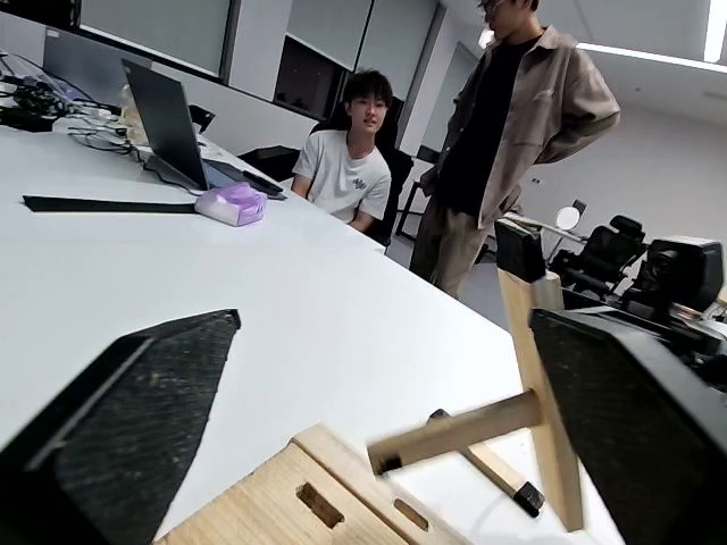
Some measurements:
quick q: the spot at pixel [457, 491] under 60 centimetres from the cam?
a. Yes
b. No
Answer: a
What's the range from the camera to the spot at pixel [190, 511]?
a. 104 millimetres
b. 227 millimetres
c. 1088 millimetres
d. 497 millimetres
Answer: b
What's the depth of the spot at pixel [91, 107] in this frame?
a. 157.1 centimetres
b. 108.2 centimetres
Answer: b
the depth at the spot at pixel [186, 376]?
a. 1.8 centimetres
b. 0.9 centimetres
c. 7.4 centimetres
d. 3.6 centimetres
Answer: c
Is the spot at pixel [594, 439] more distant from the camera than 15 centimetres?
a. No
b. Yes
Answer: a
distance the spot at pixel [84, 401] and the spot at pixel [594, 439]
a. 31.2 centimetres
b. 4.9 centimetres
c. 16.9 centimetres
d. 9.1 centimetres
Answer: d
